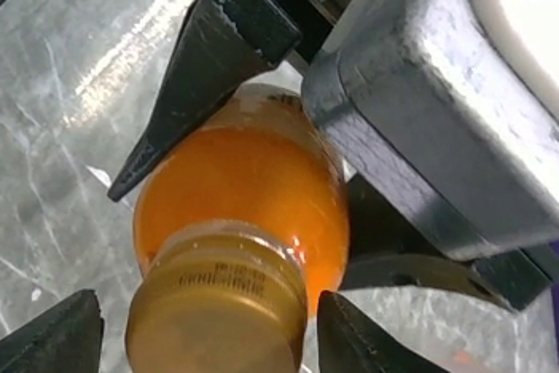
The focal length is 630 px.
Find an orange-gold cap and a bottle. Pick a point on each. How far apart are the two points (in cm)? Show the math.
Orange-gold cap: at (218, 313), depth ≈ 12.9 cm
Bottle: at (239, 223), depth ≈ 15.0 cm
Offset in the image plane ≈ 1.9 cm
Depth offset = 15.0 − 12.9 = 2.1 cm
Distance = √(offset in the image plane² + depth offset²) = √(1.9² + 2.1²) = 2.8 cm
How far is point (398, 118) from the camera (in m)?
0.086
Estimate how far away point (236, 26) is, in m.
0.133
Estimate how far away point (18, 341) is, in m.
0.109
